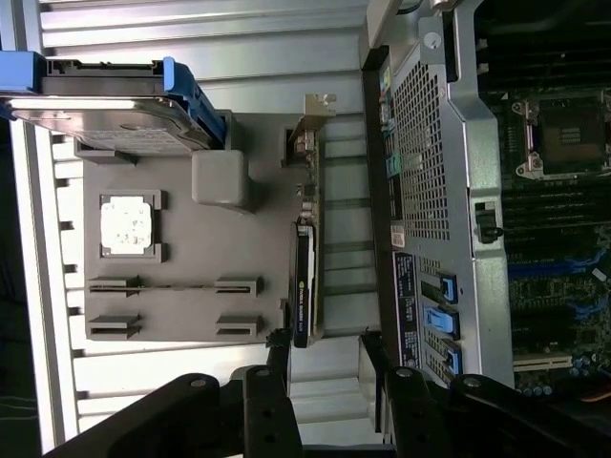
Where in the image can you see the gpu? x=302, y=286
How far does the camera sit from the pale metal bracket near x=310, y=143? about 10 inches
